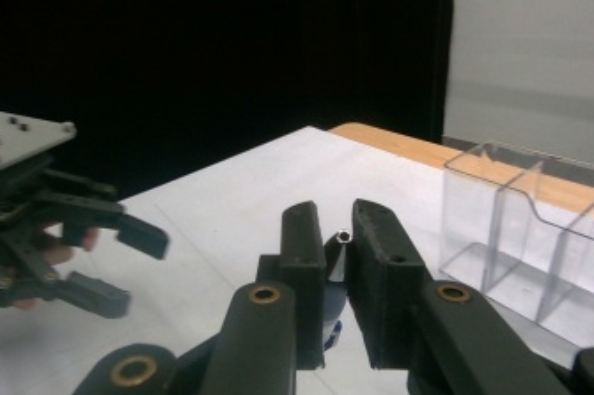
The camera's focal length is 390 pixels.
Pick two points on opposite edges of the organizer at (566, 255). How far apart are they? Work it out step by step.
Real size ≈ 11.5 cm
Opposite edges: (533, 321), (570, 159)
Size in pixels = √((570 - 533)² + (321 - 159)²) = 166 px
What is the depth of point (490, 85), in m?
1.695
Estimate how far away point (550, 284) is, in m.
0.245
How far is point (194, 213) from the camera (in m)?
0.469
